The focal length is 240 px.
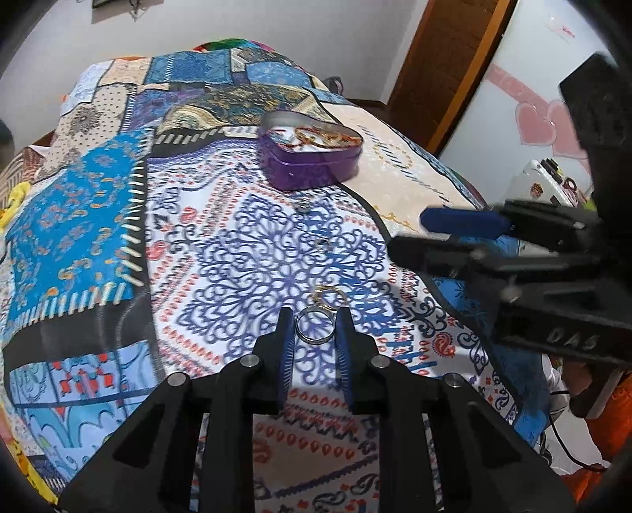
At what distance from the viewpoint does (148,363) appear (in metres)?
0.101

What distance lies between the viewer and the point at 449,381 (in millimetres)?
63

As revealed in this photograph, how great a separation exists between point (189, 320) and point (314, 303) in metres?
0.075

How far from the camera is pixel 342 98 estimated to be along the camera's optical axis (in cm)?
37.1

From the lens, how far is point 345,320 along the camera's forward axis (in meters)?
0.108

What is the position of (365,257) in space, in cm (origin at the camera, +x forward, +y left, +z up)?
(15.9, -3.3, -0.2)

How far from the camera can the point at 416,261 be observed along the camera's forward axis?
0.376 feet

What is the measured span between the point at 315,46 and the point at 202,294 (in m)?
1.829

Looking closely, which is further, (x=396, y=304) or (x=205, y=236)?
(x=205, y=236)

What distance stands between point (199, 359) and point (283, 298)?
59 mm

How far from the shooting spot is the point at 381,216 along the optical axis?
17.8cm

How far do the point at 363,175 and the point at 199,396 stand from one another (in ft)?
0.733

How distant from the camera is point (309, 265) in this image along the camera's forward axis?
15.0 cm

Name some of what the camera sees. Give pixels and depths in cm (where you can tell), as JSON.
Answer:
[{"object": "purple heart-shaped tin", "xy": [310, 156], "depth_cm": 17.1}, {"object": "gold ring", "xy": [330, 294]}, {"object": "patchwork bedspread", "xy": [99, 221]}, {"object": "silver ring", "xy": [315, 326]}]

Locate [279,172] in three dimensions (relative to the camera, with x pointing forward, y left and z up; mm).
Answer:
(177, 29, 63)

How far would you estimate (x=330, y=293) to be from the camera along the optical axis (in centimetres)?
14.1

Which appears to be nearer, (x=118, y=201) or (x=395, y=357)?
(x=395, y=357)

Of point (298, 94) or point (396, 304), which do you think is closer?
point (396, 304)
